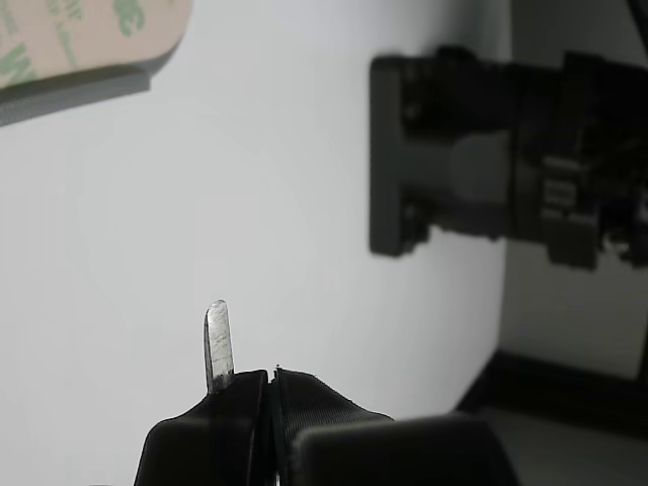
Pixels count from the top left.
[INFO] camera proximity pixel (91, 174) vs pixel (156, 248): pixel (91, 174)
[INFO] pixel (253, 349) depth value: 14.5 inches
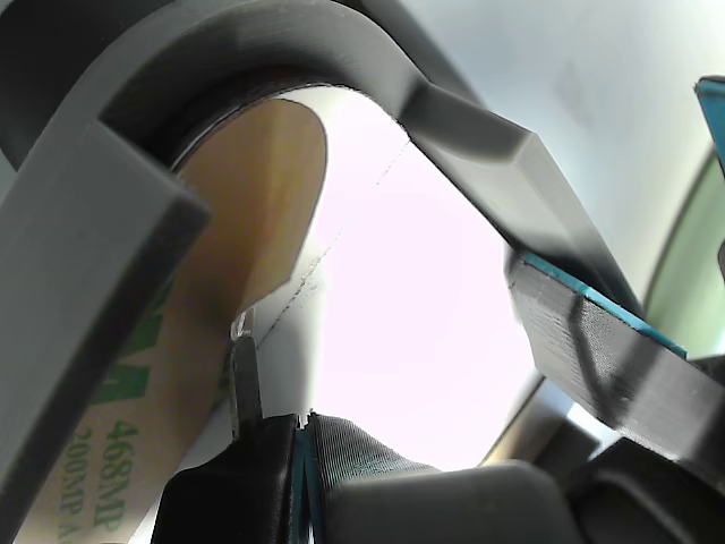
[INFO] camera proximity pixel (148, 94) vs pixel (684, 180): pixel (148, 94)
[INFO] pixel (324, 54) depth value: 4.1 inches
